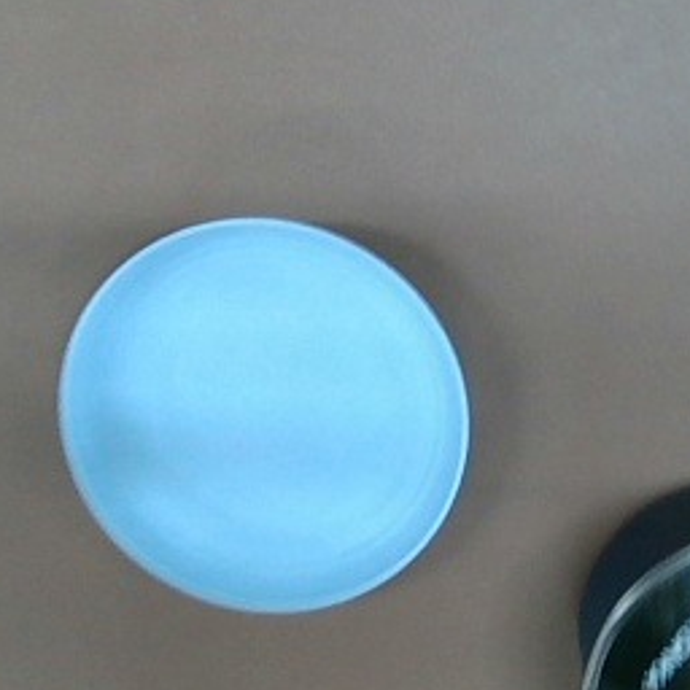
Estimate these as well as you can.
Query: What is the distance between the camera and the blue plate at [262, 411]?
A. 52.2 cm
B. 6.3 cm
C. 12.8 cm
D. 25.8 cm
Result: A
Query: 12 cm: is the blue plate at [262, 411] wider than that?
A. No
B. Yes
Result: B
